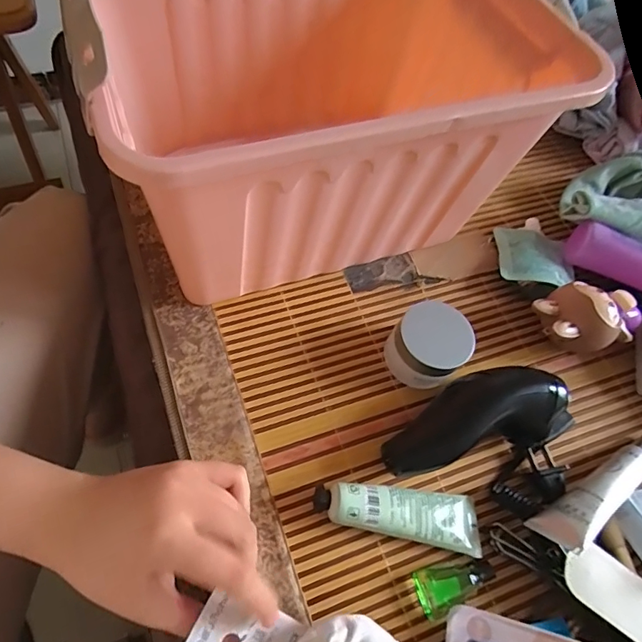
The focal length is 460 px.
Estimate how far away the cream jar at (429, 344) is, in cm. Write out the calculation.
Opposite edges: (460, 312), (394, 378)
Physical size ≈ 7.0 cm
Size in pixels = sqrt((460 - 394)^2 + (378 - 312)^2) = 93 px
Depth = focal length * physical size / size in pixels = 460 * 7.0 / 93 = 34.6 cm
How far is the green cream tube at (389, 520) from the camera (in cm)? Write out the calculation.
Opposite edges: (315, 489), (478, 529)
Physical size ≈ 10.9 cm
Size in pixels = sqrt((478 - 315)^2 + (529 - 489)^2) = 168 px
Depth = focal length * physical size / size in pixels = 460 * 10.9 / 168 = 29.8 cm
